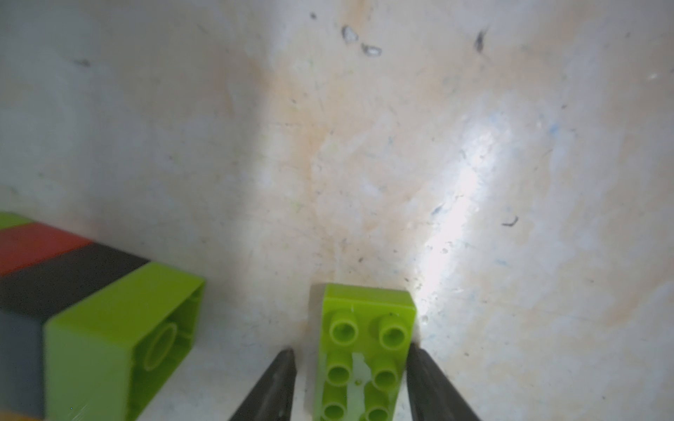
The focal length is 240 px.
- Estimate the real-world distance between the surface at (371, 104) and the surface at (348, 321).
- 6.1 cm
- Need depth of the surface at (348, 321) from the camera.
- 7.3 cm
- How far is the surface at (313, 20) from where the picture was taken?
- 6.2 cm
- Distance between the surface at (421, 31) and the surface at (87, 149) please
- 10.1 cm
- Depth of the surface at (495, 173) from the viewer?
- 7.4 cm
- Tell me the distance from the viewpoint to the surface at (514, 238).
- 8.0 cm
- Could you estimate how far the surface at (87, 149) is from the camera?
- 7.0 cm
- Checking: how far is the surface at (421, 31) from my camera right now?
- 6.3 cm
